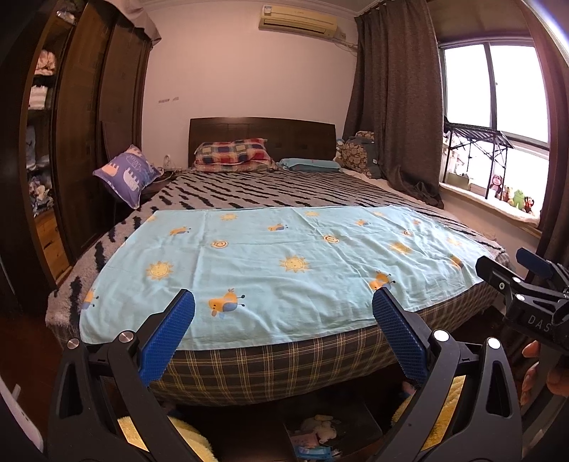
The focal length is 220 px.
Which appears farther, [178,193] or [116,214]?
[116,214]

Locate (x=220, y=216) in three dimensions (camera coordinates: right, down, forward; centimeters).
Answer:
(-21.6, -4.3, 71.3)

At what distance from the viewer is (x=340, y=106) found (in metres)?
2.070

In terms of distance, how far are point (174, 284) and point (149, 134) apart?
6.829ft

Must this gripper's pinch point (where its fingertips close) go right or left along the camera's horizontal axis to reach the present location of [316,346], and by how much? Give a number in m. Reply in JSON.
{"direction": "right", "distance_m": 0.050}

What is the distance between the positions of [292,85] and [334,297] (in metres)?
2.207

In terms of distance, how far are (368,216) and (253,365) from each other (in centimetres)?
65.2

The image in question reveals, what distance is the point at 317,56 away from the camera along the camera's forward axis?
179.2 cm

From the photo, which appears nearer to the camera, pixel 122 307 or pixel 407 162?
pixel 122 307

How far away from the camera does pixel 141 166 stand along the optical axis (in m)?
1.299

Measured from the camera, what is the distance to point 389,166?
1536 mm

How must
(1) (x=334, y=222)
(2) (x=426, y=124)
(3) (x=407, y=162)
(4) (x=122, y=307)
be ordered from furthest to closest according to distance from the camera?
(3) (x=407, y=162)
(2) (x=426, y=124)
(1) (x=334, y=222)
(4) (x=122, y=307)

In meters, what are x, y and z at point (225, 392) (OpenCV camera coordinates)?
(-0.105, 0.286, 0.297)

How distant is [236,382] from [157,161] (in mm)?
2180

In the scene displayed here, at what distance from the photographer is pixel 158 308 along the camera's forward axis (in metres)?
0.297

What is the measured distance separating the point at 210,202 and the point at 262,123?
4.565 ft

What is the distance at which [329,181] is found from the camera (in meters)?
1.494

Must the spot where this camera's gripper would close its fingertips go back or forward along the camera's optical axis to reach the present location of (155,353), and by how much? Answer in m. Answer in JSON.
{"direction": "back", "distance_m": 0.065}

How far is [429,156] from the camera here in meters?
1.181

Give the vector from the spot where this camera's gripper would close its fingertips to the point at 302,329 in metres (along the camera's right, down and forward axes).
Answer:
(0.026, 0.118, 0.178)

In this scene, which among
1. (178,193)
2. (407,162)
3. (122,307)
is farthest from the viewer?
(407,162)

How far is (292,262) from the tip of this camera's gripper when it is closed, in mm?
333

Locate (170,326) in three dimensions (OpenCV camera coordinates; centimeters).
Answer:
(-5.1, 4.4, 8.2)

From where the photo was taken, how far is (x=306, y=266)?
1.474 feet

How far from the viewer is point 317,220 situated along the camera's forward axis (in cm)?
69.3

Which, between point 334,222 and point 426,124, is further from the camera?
point 426,124

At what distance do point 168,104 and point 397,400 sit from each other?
2.627 m
